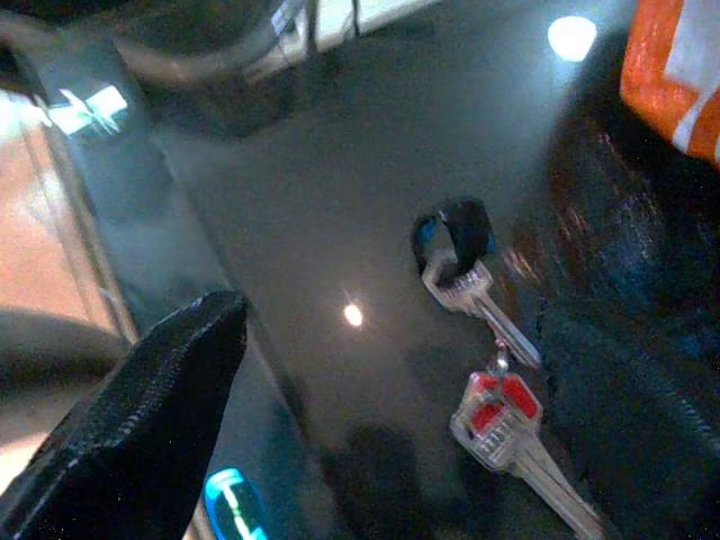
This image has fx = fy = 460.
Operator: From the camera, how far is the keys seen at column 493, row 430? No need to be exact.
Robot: 5 in.
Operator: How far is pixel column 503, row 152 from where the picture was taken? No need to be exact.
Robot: 7 in.
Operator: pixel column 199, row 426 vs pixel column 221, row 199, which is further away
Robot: Pixel column 221, row 199.
